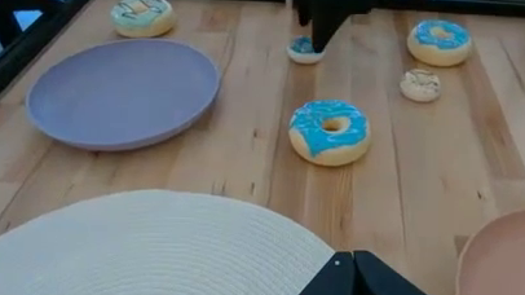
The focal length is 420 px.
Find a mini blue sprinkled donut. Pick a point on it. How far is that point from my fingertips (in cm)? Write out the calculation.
Where the fingertips would meet: pixel (355, 273), depth: about 11.0 cm
Mini blue sprinkled donut: pixel (307, 51), depth: about 53.1 cm
Forward = object depth - fingertip depth = 53.1 - 11.0 = 42.1 cm
Right of the fingertips: about -2.3 cm
Down from the fingertips: about -20.8 cm
Total distance = sqrt(forward^2 + right^2 + down^2) = sqrt(42.1^2 + (-2.3)^2 + (-20.8)^2) = 47.0 cm
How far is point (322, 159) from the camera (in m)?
0.40
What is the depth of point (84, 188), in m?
0.38
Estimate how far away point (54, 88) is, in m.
0.45
